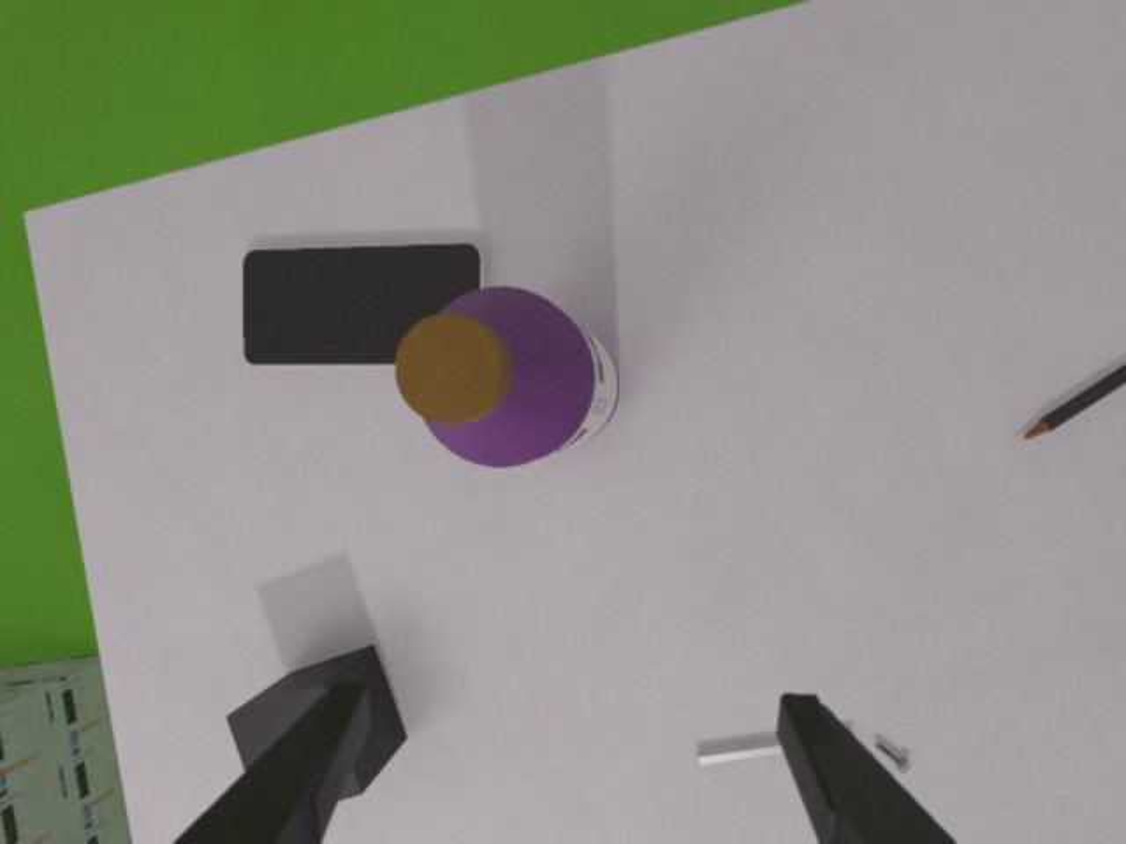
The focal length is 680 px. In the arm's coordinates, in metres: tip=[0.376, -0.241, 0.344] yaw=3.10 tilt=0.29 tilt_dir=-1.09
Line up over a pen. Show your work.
Pen: pixel (1077, 403)
Where the gripper would land: (646, 497)
Offset right in the image ≈ 0.196 m
Offset up in the image ≈ 0.051 m
Image right, in the arm's axes = (cos(yaw), sin(yaw)) = (cos(3.10), sin(3.10)) = (-0.999, 0.042)
Image up, in the arm's axes = (-sin(yaw), cos(yaw)) = (-0.042, -0.999)
Move = offset right × image right + offset up × image up = 0.196 × (-0.999, 0.042) + 0.051 × (-0.042, -0.999) = (-0.198, -0.043) m
New position = tip + move = (0.376, -0.241) + (-0.198, -0.043) = (0.178, -0.284) m
Distance to move = √((-0.198)² + (-0.043)²) = 0.203 m
Lined up already (within 0.02 m)? 0.203 ≥ 0.02, so no
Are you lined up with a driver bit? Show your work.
Driver bit: pixel (739, 751)
Where the gripper would land: (646, 497)
Offset right in the image ≈ 0.050 m
Offset up in the image ≈ -0.126 m
Image right, in the arm's axes = (cos(yaw), sin(yaw)) = (cos(3.10), sin(3.10)) = (-0.999, 0.042)
Image up, in the arm's axes = (-sin(yaw), cos(yaw)) = (-0.042, -0.999)
Move = offset right × image right + offset up × image up = 0.050 × (-0.999, 0.042) + (-0.126) × (-0.042, -0.999) = (-0.045, 0.128) m
New position = tip + move = (0.376, -0.241) + (-0.045, 0.128) = (0.331, -0.113) m
Distance to move = √((-0.045)² + 0.128²) = 0.136 m
Lined up (within 0.02 m)? 0.136 ≥ 0.02, so no
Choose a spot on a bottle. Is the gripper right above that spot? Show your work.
Bottle: pixel (477, 377)
Where the gripper would land: (646, 497)
Offset right in the image ≈ -0.037 m
Offset up in the image ≈ 0.053 m
Image right, in the arm's axes = (cos(yaw), sin(yaw)) = (cos(3.10), sin(3.10)) = (-0.999, 0.042)
Image up, in the arm's axes = (-sin(yaw), cos(yaw)) = (-0.042, -0.999)
Move = offset right × image right + offset up × image up = -0.037 × (-0.999, 0.042) + 0.053 × (-0.042, -0.999) = (0.035, -0.055) m
New position = tip + move = (0.376, -0.241) + (0.035, -0.055) = (0.411, -0.296) m
Distance to move = √(0.035² + (-0.055)²) = 0.065 m
Lined up (within 0.02 m)? 0.065 ≥ 0.02, so no
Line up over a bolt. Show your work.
Bolt: pixel (899, 762)
Where the gripper would land: (646, 497)
Offset right in the image ≈ 0.126 m
Offset up in the image ≈ -0.124 m
Image right, in the arm's axes = (cos(yaw), sin(yaw)) = (cos(3.10), sin(3.10)) = (-0.999, 0.042)
Image up, in the arm's axes = (-sin(yaw), cos(yaw)) = (-0.042, -0.999)
Move = offset right × image right + offset up × image up = 0.126 × (-0.999, 0.042) + (-0.124) × (-0.042, -0.999) = (-0.121, 0.129) m
New position = tip + move = (0.376, -0.241) + (-0.121, 0.129) = (0.255, -0.112) m
Distance to move = √((-0.121)² + 0.129²) = 0.177 m
Lined up already (within 0.02 m)? 0.177 ≥ 0.02, so no
